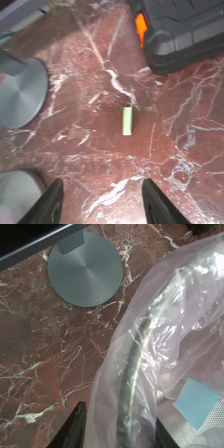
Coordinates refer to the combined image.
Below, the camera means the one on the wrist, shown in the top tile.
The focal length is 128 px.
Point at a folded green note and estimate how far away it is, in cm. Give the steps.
Location: (127, 120)
Opposite edges: (126, 135), (128, 107)
Size in pixels = sqrt((128 - 126)^2 + (135 - 107)^2) = 28 px
True size ≈ 4.8 cm
Distance = focal length * true size / size in pixels = 128 * 4.8 / 28 = 21.9 cm
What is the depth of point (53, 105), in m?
0.33
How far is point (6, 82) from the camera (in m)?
0.40
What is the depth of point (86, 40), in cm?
33.2
